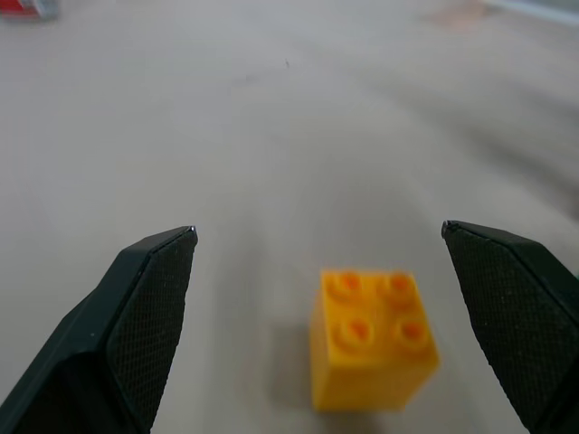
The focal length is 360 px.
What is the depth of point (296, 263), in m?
0.168
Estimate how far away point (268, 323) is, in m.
0.144
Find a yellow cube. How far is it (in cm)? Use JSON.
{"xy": [373, 347], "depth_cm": 10.2}
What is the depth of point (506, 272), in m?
0.074
